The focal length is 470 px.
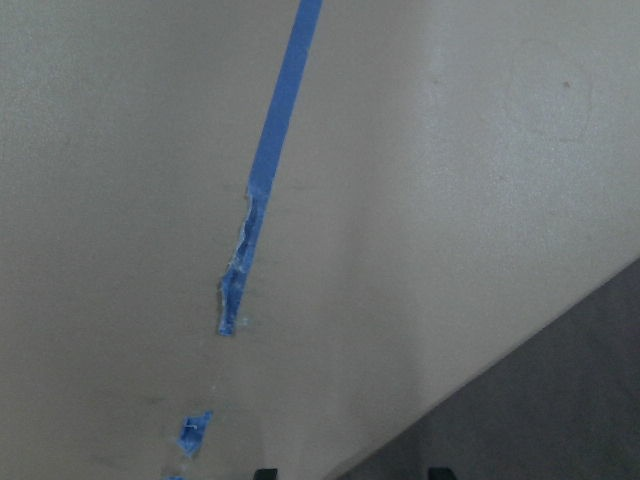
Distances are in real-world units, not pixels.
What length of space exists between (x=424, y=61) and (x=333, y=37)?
4.2 centimetres

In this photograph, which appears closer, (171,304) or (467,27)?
(171,304)

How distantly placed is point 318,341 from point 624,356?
0.12m

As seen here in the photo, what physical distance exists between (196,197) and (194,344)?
0.190 feet

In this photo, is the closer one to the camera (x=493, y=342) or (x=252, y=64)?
(x=493, y=342)

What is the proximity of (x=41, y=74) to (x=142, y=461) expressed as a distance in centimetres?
16.2

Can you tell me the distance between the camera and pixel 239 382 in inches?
6.71

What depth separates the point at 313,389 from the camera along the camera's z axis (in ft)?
0.56

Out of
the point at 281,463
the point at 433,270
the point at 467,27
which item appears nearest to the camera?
the point at 281,463

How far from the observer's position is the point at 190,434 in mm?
165

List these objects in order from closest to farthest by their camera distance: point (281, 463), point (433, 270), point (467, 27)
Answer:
point (281, 463), point (433, 270), point (467, 27)

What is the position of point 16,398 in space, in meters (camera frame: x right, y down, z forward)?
(-0.108, 0.055, 0.165)

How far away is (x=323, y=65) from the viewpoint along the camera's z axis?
0.673 feet

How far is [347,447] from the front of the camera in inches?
6.57

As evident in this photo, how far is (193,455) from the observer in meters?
0.16

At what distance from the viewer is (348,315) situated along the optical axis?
0.18 meters

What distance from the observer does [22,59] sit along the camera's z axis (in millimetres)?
198

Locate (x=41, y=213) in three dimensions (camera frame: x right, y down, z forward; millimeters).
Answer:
(-109, -11, 182)

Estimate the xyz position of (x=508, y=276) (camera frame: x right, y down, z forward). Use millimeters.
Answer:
(75, 13, 186)

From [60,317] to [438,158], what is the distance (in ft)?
0.53

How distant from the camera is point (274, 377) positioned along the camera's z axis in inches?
6.75

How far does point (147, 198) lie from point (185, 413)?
0.08 metres

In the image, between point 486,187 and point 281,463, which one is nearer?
point 281,463
